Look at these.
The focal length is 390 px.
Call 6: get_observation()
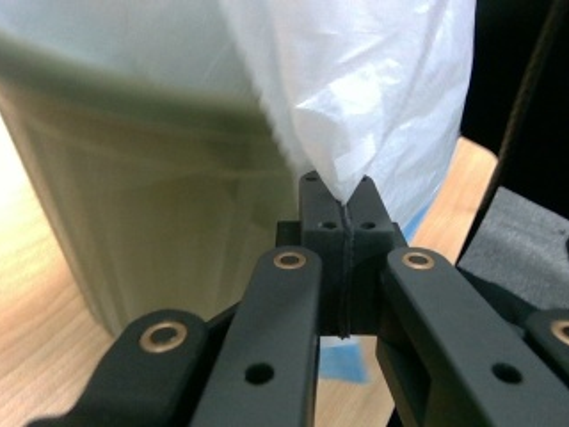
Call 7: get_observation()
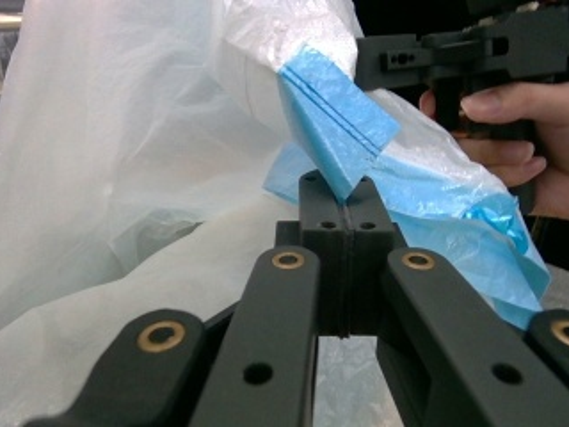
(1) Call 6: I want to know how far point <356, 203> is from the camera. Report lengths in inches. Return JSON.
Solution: {"value_in": 4}
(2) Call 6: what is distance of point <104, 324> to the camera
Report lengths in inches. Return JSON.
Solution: {"value_in": 10}
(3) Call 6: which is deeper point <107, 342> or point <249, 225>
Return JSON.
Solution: {"value": "point <107, 342>"}
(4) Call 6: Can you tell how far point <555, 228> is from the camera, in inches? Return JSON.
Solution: {"value_in": 61}
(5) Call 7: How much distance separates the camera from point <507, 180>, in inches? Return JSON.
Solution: {"value_in": 8}
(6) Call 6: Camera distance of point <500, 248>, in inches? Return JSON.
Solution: {"value_in": 55}
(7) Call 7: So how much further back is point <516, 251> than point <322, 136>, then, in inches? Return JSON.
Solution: {"value_in": 1}
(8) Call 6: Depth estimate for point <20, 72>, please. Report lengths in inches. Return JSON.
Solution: {"value_in": 4}
